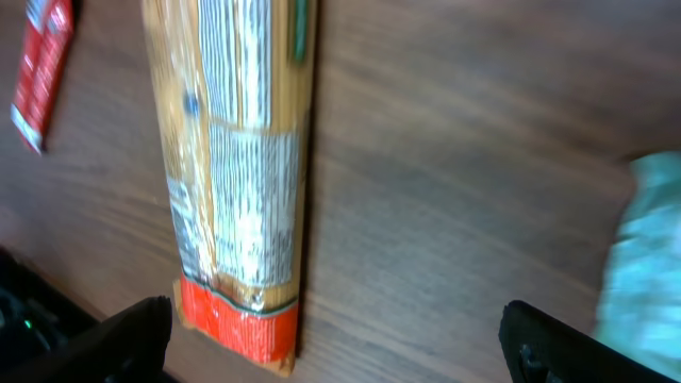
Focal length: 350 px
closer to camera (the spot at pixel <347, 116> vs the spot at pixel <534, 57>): The spot at pixel <534, 57>
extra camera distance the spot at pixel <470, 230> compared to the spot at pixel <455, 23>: 2.5cm
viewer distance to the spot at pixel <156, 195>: 23.8cm
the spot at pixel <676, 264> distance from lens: 10.7cm
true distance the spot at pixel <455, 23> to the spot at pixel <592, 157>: 6.7cm
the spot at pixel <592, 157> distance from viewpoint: 12.0cm
